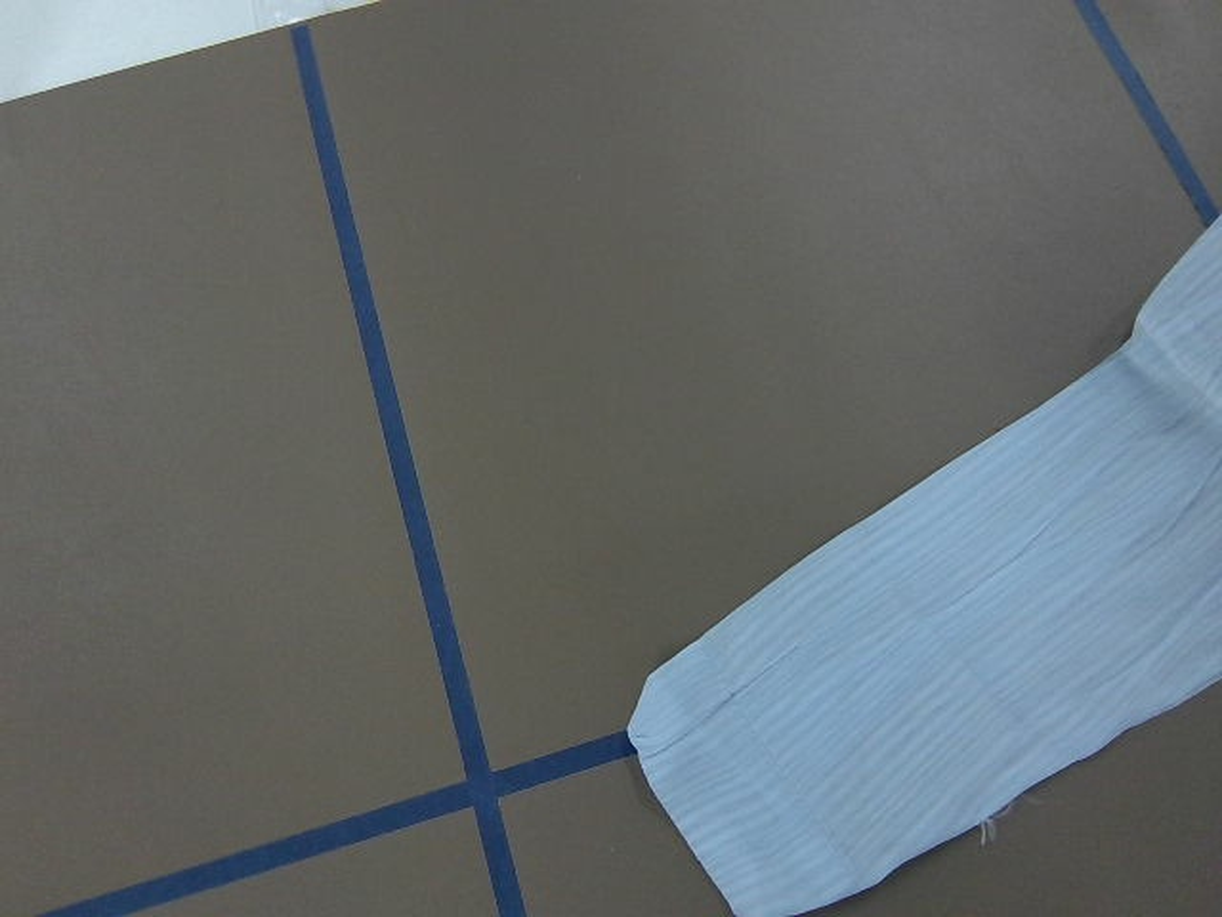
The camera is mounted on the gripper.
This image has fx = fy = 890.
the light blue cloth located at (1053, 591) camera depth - 37.5 centimeters
